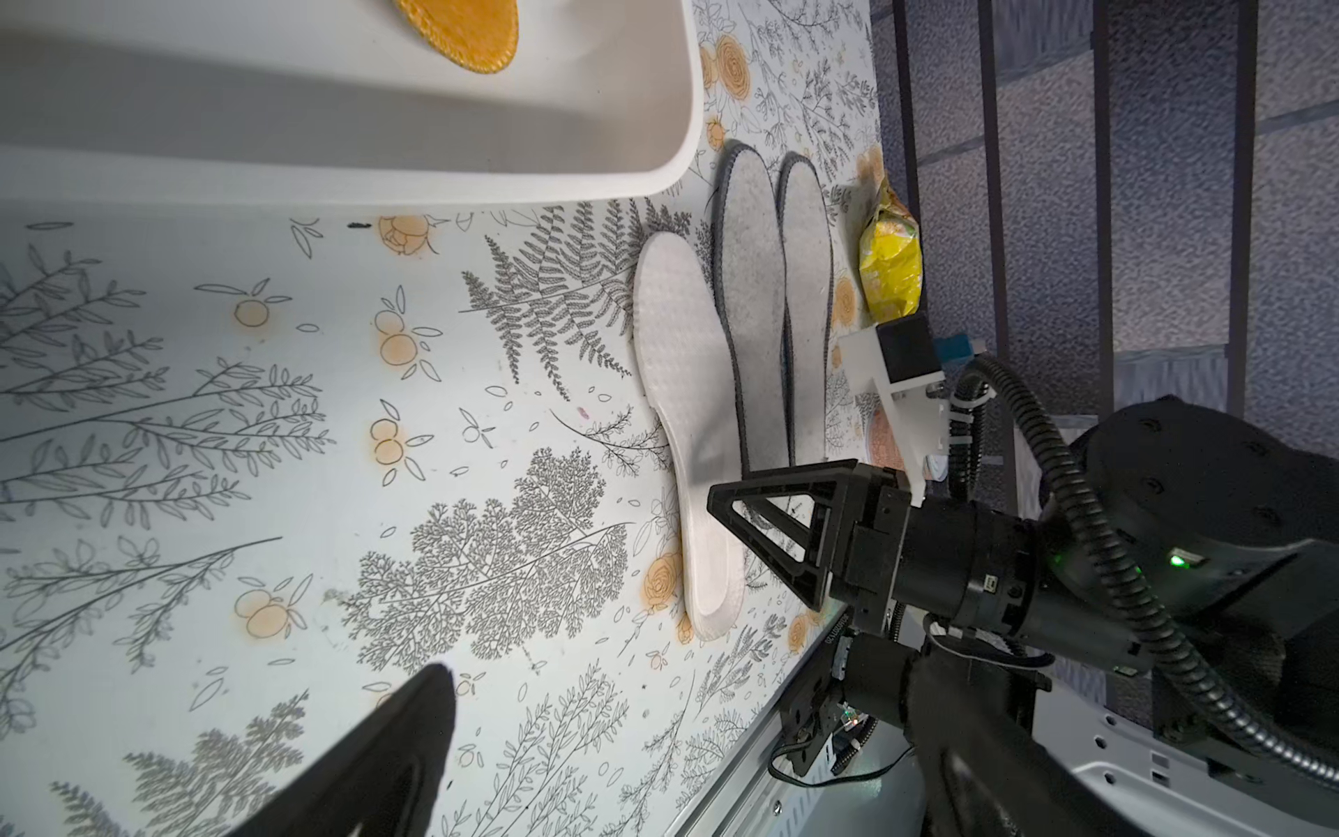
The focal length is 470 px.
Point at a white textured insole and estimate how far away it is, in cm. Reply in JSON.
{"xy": [681, 347], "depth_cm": 28.7}
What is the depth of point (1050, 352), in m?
0.532
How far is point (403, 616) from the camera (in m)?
0.182
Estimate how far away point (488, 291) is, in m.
0.206
